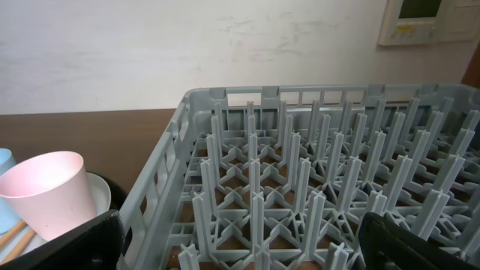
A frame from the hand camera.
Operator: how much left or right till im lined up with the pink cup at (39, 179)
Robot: Measured sideways from the fingers, the position of the pink cup at (39, 179) is 23.3 centimetres left.
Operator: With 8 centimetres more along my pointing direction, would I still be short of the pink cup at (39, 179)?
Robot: Yes.
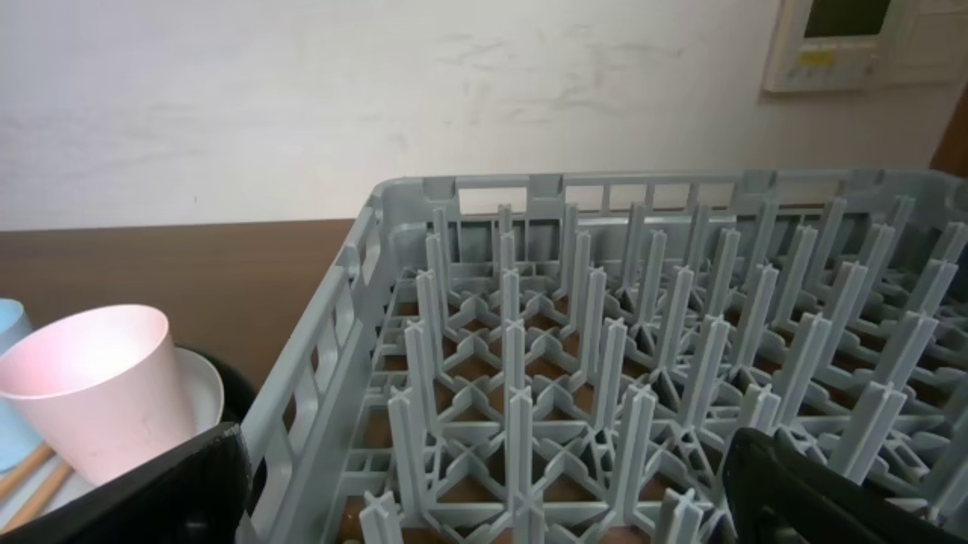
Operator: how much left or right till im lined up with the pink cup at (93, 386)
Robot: Measured sideways from the fingers, the position of the pink cup at (93, 386) is 18.5 centimetres left.
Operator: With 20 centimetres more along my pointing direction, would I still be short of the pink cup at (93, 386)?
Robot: No.
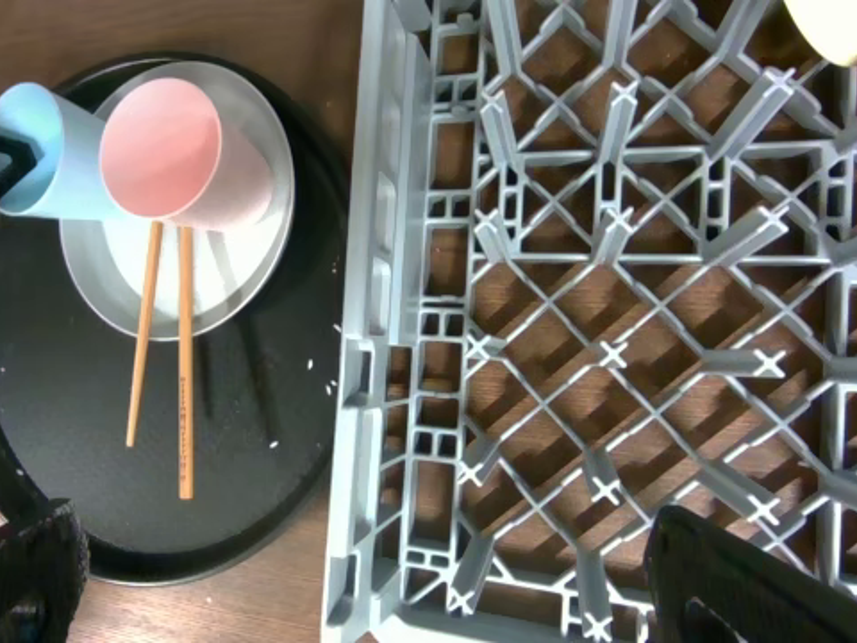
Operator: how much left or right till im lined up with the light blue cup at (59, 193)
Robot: Measured sideways from the fingers, the position of the light blue cup at (59, 193) is 17.5 centimetres left.
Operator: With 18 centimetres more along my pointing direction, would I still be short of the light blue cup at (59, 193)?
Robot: Yes.
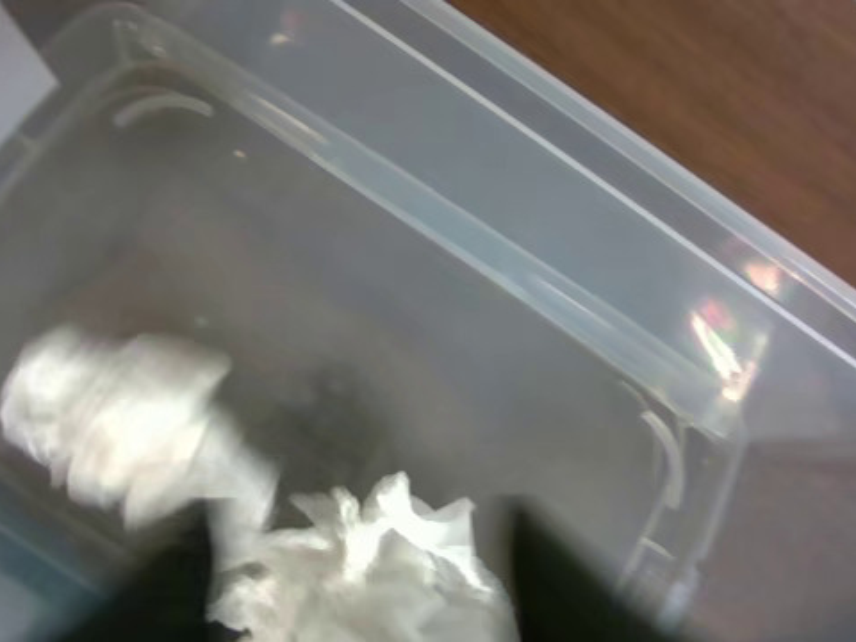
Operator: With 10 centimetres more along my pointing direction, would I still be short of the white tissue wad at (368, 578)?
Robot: No.
